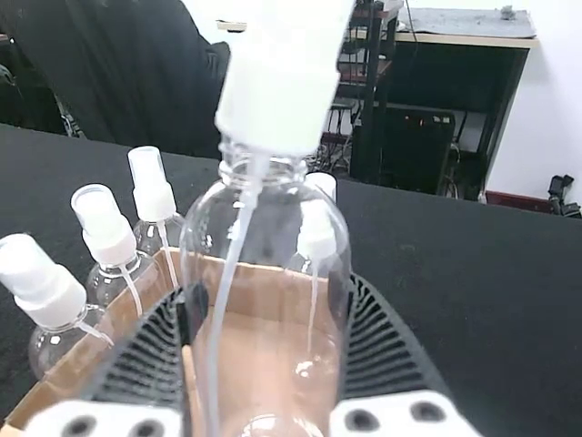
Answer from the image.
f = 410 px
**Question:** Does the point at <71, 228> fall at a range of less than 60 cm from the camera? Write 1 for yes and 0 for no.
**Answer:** 1

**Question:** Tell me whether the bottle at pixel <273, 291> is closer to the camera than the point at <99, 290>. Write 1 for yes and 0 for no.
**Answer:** 1

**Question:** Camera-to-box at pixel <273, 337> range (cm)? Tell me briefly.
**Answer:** I'd estimate 11 cm.

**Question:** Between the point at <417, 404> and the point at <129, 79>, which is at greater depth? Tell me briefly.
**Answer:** Farther: the point at <129, 79>

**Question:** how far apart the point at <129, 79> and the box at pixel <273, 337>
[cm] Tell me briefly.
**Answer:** roughly 80 cm

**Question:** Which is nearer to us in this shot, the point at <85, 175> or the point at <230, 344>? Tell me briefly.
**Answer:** Should be the point at <230, 344>.

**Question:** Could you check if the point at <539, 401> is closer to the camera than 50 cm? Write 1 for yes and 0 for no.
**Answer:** 1

